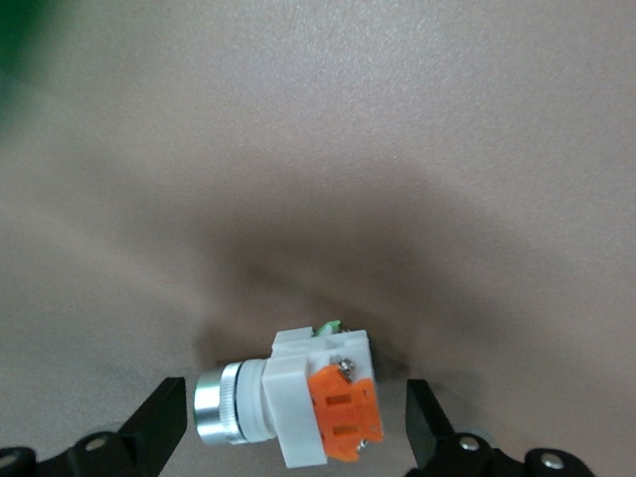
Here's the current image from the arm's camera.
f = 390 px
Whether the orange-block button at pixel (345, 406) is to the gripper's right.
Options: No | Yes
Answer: Yes
